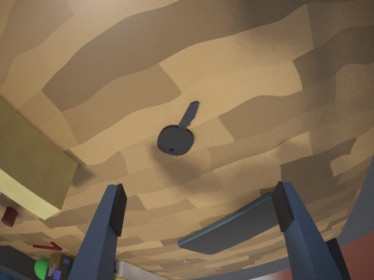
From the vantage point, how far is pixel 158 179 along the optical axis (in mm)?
192

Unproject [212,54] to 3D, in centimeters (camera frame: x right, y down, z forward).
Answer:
(1.5, -5.2, 12.1)

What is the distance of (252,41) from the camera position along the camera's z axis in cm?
11.6

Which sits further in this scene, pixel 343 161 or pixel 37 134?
pixel 343 161

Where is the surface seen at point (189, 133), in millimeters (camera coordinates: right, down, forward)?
(1, -5, 155)

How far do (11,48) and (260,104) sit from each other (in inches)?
7.17

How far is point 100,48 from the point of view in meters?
0.11

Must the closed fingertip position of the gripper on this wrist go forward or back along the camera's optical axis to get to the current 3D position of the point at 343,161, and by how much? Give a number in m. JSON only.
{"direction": "forward", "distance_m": 0.074}

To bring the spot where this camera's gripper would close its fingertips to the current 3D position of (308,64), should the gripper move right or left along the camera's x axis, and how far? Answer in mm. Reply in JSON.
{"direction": "right", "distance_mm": 75}

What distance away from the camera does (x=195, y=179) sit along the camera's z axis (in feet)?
0.64

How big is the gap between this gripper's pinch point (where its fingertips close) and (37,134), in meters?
0.14

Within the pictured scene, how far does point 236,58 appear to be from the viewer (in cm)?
12.4

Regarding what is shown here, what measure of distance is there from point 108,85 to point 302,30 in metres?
0.13

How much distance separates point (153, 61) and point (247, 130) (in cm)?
8.7

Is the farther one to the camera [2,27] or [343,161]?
[343,161]

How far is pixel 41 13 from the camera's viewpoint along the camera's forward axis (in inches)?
3.67

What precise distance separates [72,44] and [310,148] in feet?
0.68

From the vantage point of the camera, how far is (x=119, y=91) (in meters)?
0.13

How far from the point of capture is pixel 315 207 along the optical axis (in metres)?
0.26

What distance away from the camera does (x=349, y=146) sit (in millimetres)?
181

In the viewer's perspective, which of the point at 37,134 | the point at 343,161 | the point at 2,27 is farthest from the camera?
the point at 343,161

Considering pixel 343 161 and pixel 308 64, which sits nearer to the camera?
pixel 308 64

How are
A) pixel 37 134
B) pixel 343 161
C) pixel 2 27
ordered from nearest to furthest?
pixel 2 27 < pixel 37 134 < pixel 343 161

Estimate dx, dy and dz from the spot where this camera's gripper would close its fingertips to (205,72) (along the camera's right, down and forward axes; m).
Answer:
(0.003, -0.072, 0.007)

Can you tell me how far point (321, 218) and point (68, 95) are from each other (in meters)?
0.37

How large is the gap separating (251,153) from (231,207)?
3.31 inches

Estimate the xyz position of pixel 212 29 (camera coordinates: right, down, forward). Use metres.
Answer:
(0.015, -0.064, 0.111)
